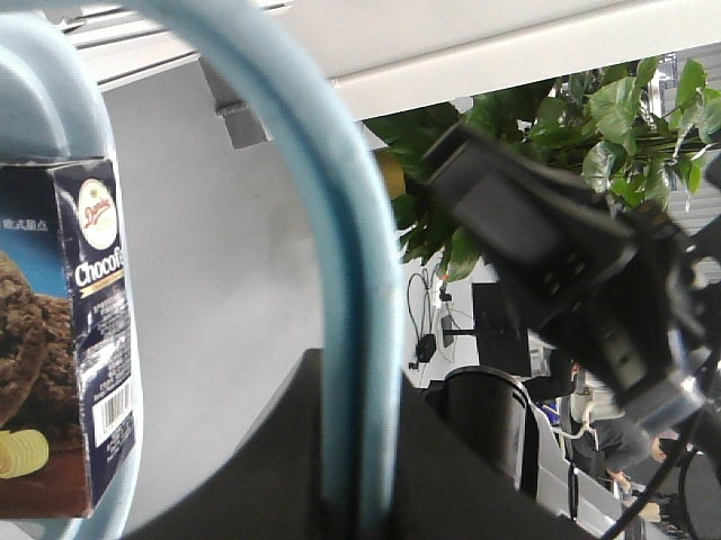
What is the distance between the camera and the surface at <270, 242>? -> 175.4 cm.
What is the distance between the camera and the surface at <571, 344>? -> 26.9 cm.
What is the distance between the camera and the surface at <473, 476>? -> 7.1 cm.
What is the distance between the camera and the surface at <492, 102>? -> 161.0 cm.
What is the distance between the camera and the surface at <108, 277>? -> 21.4 cm.
What is the distance between the camera and the surface at <375, 304>? -> 8.0 cm.
